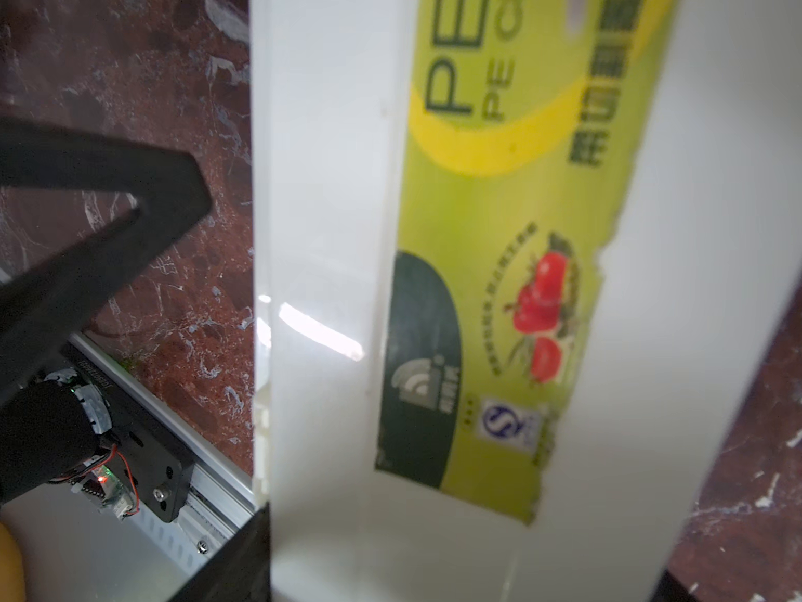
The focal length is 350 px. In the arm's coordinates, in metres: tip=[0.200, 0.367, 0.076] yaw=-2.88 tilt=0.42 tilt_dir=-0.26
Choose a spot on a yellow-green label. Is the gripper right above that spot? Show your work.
Yellow-green label: pixel (534, 76)
Going straight down, the gripper lands at: (445, 517)
Gap right in the picture ≈ 0.018 m
Gap up in the picture ≈ 0.089 m
Picture right, in the arm's axes = (cos(yaw), sin(yaw)) = (cos(-2.88), sin(-2.88)) = (-0.966, -0.259)
Picture up, in the arm's axes = (-sin(yaw), cos(yaw)) = (0.259, -0.966)
Move = gap right × picture right + gap up × picture up = 0.018 × (-0.966, -0.259) + 0.089 × (0.259, -0.966) = (0.006, -0.091) m
Target = tip + move = (0.200, 0.367) + (0.006, -0.091) = (0.206, 0.276) m
Length of the move = √(0.006² + (-0.091)²) = 0.091 m
Lined up (within 0.02 m)? 0.091 ≥ 0.02, so no
